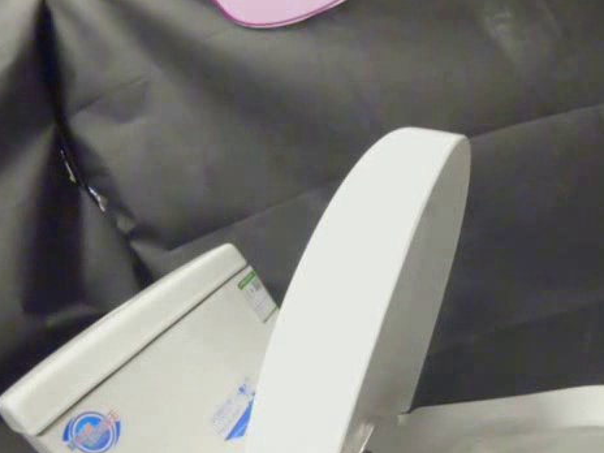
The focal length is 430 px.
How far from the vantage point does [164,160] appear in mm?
667

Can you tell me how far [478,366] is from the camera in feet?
1.93

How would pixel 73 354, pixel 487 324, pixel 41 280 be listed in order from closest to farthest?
pixel 73 354 → pixel 41 280 → pixel 487 324

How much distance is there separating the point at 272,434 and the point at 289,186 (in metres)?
0.53

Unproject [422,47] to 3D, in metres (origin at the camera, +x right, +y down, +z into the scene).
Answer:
(0.153, -0.297, 0.536)

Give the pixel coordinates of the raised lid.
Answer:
(354, 327)

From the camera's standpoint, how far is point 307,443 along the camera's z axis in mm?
110

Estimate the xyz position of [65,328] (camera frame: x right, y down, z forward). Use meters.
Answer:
(-0.307, 0.129, 0.473)

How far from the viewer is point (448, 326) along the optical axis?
59.4cm

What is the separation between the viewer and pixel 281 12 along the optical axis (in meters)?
0.58

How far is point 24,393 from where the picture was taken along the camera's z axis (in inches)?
8.93

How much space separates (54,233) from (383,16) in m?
0.58

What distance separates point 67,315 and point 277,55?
0.50 m

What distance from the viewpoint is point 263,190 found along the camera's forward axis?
63.8 centimetres

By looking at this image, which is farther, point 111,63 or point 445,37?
point 111,63

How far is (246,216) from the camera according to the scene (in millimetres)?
650

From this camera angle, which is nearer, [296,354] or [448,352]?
[296,354]

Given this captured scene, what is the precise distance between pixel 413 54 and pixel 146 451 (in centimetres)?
60.8
